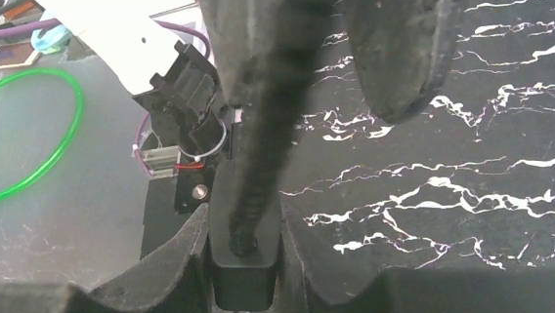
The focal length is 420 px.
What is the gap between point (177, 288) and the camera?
79 millimetres

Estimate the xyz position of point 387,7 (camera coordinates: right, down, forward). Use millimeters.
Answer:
(19, -26, 75)

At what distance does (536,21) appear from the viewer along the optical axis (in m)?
0.522

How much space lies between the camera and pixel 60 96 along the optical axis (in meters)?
0.702

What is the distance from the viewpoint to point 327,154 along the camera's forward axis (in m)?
0.498

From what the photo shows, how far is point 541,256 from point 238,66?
0.412m

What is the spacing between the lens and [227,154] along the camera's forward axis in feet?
1.757

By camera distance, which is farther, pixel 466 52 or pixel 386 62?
pixel 466 52

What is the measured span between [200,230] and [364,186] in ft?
1.201

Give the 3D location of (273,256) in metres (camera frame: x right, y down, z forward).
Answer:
(-0.001, 0.026, 0.111)

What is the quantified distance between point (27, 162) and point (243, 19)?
691 mm

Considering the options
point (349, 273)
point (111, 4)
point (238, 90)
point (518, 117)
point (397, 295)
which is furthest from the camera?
point (518, 117)

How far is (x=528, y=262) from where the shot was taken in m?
0.383

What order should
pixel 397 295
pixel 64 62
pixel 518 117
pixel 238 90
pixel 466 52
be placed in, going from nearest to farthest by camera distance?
pixel 397 295
pixel 238 90
pixel 518 117
pixel 466 52
pixel 64 62

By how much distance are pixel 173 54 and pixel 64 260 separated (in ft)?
0.979

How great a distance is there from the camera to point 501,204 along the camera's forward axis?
1.366ft

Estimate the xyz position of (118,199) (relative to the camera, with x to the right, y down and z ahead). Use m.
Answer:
(-0.209, 0.056, 0.544)

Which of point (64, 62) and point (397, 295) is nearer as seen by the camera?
point (397, 295)

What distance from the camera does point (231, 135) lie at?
54.6 centimetres

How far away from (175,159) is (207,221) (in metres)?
0.442

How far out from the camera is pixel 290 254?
4.04 inches

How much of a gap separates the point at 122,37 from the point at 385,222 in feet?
1.038

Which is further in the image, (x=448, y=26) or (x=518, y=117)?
(x=518, y=117)
